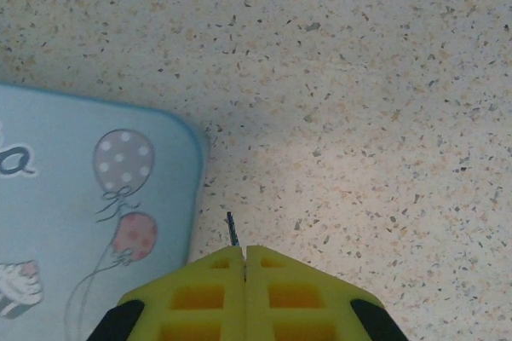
how far ahead of the gripper tips is the key at (232, 230) along its axis
A: 2 centimetres
B: 9 centimetres
C: 4 centimetres
D: 6 centimetres
Answer:
D
